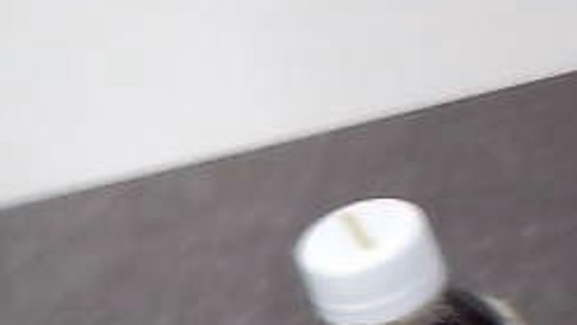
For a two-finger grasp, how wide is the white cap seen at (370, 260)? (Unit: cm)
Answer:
3.2 cm
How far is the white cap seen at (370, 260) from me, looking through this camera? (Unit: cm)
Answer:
24.0 cm
